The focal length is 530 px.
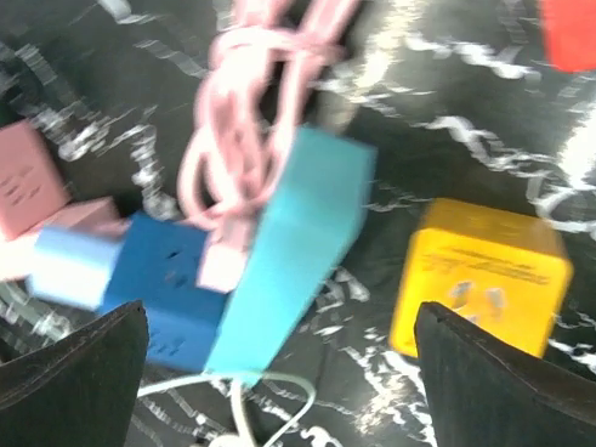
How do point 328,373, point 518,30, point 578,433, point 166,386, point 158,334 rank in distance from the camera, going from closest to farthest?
point 578,433 → point 518,30 → point 158,334 → point 328,373 → point 166,386

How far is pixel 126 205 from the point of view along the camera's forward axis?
0.337m

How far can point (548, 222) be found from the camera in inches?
9.82

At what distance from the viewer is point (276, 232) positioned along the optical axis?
19.5 centimetres

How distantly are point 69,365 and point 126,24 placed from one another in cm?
24.9

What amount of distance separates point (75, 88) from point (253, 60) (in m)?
0.134

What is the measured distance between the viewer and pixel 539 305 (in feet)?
0.680

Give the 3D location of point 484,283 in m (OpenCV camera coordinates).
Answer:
(0.075, 0.024, 0.212)

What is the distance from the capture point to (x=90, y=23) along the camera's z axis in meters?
0.302

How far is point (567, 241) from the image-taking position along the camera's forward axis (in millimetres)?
253

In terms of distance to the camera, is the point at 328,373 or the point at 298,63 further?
the point at 328,373

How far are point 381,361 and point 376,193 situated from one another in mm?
104

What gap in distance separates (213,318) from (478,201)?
143 millimetres

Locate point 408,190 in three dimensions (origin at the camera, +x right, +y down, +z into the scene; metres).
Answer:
(0.056, -0.017, 0.272)

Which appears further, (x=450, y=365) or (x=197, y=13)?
(x=197, y=13)

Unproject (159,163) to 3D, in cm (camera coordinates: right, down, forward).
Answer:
(-8.4, -3.6, 31.8)

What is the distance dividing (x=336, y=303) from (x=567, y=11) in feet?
0.601

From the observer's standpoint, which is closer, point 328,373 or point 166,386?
point 328,373

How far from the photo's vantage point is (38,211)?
32.6cm

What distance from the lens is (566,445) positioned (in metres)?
0.069

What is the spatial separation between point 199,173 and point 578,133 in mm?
183

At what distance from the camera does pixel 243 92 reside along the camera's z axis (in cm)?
25.8

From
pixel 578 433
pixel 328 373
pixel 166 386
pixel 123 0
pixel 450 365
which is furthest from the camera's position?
pixel 166 386
